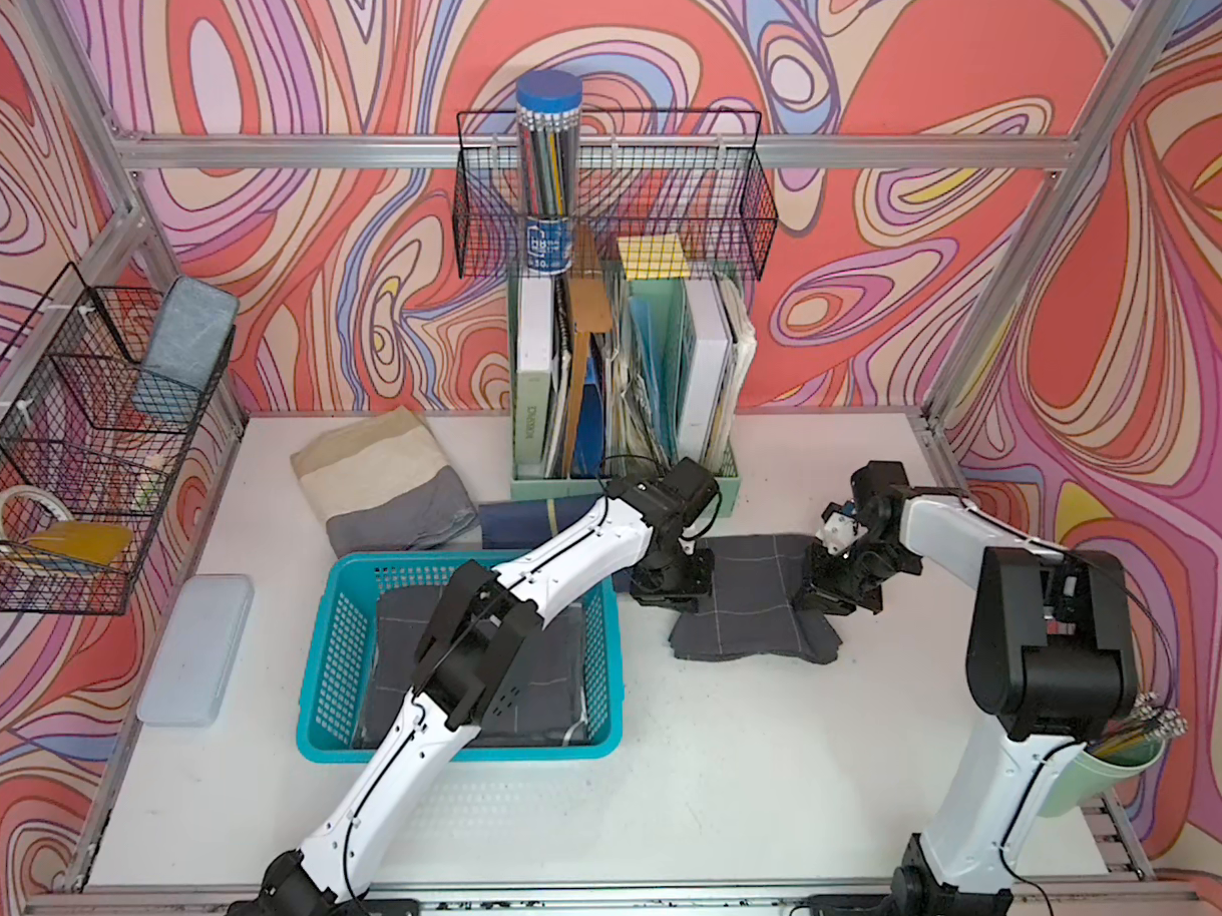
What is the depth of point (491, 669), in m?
0.633
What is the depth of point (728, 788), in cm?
86.1
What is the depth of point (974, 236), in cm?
102.8
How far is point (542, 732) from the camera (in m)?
0.859
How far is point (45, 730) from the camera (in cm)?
81.6
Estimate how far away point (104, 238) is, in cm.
89.8
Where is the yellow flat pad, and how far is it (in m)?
(94, 542), 0.686 m
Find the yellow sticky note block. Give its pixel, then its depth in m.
(665, 258), 0.940 m
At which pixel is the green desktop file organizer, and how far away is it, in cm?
(622, 371), 95.6 cm
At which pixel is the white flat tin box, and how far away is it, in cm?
(187, 680), 91.3 cm
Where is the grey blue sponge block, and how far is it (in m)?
(192, 332), 0.824 m
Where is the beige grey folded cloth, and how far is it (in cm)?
(386, 481), 112.3 cm
